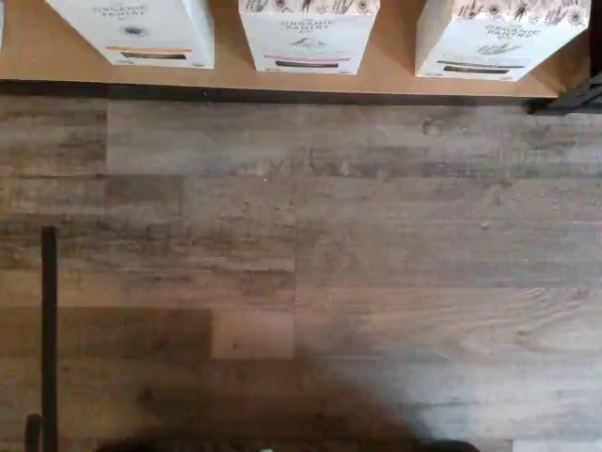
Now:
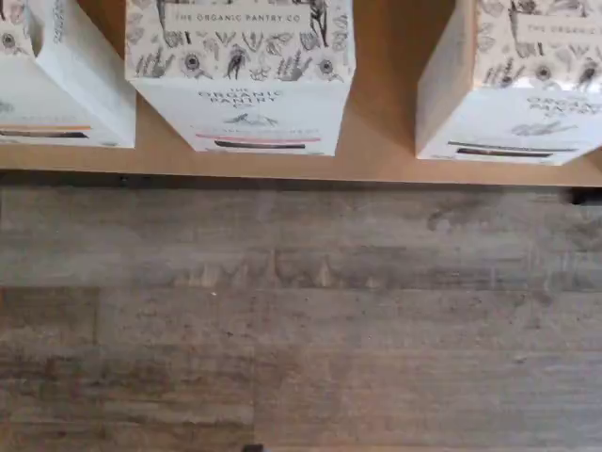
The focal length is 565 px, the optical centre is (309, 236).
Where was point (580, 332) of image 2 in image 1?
[530, 207]
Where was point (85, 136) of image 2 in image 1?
[185, 57]
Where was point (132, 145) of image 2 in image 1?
[212, 66]
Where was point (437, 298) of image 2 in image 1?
[428, 184]
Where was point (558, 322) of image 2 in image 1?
[514, 200]
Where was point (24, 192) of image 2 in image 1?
[124, 104]
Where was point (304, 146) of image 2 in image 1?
[337, 65]
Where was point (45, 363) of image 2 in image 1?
[145, 229]
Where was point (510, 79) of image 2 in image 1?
[474, 13]
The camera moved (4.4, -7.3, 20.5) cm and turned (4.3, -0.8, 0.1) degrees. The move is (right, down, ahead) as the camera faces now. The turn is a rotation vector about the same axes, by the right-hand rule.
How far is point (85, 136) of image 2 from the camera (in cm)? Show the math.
In image 1: (185, 57)
Lens distortion: small
Corrected for the turn = (185, 57) rotated by (-4.3, 0.8, -0.1) degrees = (195, 103)
Shift in x = 195 − 85 = 110 px
Pixels from centre = 195 − 309 = -114 px
Depth = (focal length × move right − pixels from centre × move ahead) / shift = (565 × 4.4 − (-114) × 20.5) / 110 = (2486 − (-2337)) / 110 = 4823 / 110 = 43.8 cm
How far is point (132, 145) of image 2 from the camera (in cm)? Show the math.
In image 1: (212, 66)
Lens distortion: small
Corrected for the turn = (212, 66) rotated by (-4.3, 0.8, -0.1) degrees = (222, 112)
Shift in x = 222 − 132 = 90 px
Pixels from centre = 222 − 309 = -87 px
Depth = (focal length × move right − pixels from centre × move ahead) / shift = (565 × 4.4 − (-87) × 20.5) / 90 = (2486 − (-1783.5)) / 90 = 4269.5 / 90 = 47.4 cm
